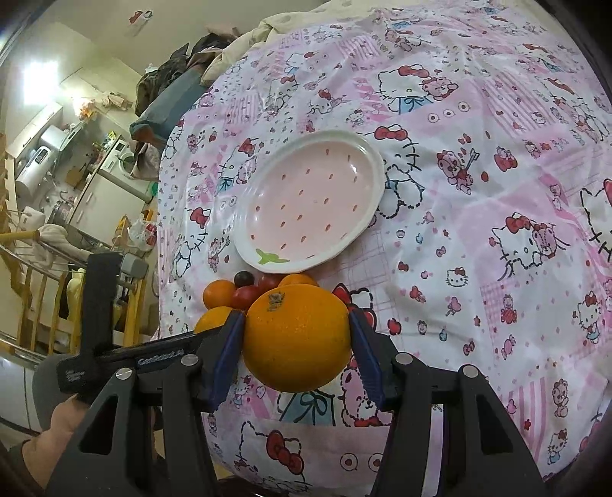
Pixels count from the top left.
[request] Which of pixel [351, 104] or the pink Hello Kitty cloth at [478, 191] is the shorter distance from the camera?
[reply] the pink Hello Kitty cloth at [478, 191]
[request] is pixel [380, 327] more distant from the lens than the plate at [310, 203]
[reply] no
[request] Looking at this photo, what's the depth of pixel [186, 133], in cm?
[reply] about 48.9 centimetres
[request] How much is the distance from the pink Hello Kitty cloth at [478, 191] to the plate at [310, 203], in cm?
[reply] about 19.3 centimetres
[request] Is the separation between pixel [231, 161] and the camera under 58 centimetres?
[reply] yes
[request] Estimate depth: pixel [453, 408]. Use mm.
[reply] about 53 millimetres
